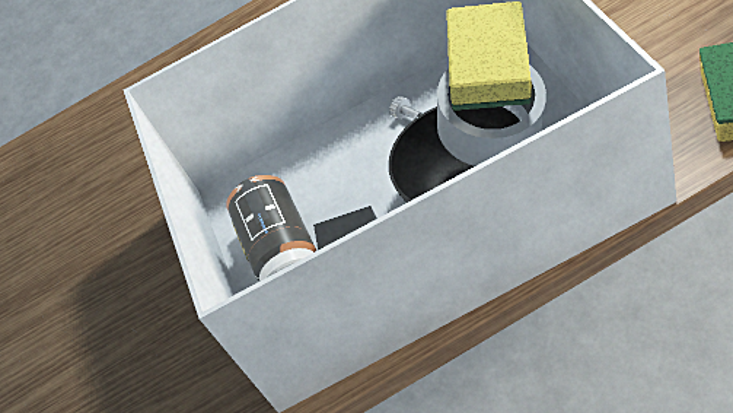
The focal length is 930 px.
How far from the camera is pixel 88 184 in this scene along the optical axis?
109.0cm

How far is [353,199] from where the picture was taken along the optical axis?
0.953 metres

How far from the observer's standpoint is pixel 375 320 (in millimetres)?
796

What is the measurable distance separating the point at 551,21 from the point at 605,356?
1040 millimetres

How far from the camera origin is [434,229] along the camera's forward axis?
743mm

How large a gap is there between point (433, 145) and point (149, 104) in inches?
11.35

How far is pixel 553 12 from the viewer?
0.875m

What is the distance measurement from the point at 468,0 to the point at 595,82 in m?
0.189

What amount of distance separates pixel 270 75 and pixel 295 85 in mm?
34

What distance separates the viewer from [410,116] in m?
0.979

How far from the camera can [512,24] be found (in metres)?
0.823

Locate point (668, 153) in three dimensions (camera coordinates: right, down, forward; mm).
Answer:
(250, -44, 793)

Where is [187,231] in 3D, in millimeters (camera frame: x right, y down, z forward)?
(-160, 22, 823)

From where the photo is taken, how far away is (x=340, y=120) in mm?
1025

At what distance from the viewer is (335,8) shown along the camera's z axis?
92.8cm

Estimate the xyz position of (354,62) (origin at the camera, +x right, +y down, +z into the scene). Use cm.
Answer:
(-1.2, -15.4, 98.6)
